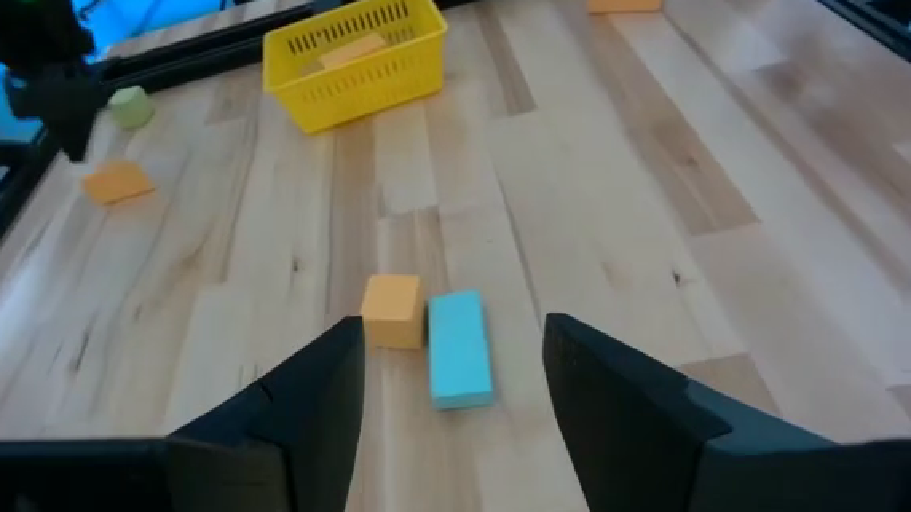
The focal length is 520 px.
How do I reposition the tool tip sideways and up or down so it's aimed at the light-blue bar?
Slide 1.7 cm right and 8.1 cm down.
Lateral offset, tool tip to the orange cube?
Maybe 1.7 cm left.
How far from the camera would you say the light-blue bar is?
I'd estimate 26.2 cm.
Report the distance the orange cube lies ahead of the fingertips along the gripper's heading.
Around 14.7 cm to go.
